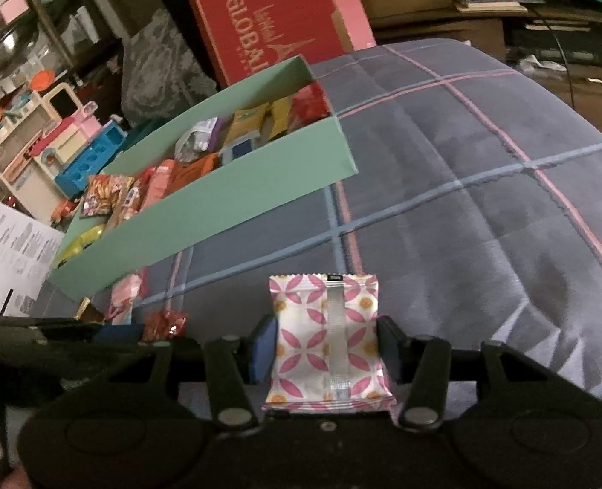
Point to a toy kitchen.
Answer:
[45, 145]

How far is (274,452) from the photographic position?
4.6 cm

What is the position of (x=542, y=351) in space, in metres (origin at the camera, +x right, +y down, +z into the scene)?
(0.117, 0.053, 0.116)

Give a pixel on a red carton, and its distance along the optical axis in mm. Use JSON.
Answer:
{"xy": [272, 21], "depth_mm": 514}

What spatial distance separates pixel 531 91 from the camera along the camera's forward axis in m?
0.248

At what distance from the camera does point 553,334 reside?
118 millimetres

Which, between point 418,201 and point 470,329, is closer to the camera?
point 470,329

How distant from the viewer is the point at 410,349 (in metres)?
0.091

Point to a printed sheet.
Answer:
(3, 256)

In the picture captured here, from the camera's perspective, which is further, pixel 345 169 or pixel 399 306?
pixel 345 169

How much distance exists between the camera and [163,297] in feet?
0.867

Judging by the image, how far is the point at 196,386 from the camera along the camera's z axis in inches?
7.54

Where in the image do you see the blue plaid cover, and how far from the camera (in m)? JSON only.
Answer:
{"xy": [484, 221], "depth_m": 0.177}

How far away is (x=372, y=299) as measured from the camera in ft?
0.478

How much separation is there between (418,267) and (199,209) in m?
0.184

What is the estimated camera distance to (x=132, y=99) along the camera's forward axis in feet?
3.356

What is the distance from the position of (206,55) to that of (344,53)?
0.487 m

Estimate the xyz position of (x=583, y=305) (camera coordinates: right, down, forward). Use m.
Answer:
(0.149, 0.033, 0.116)

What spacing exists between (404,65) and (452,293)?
0.349m

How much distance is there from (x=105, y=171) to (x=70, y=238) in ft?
0.503

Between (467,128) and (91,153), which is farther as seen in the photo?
(91,153)
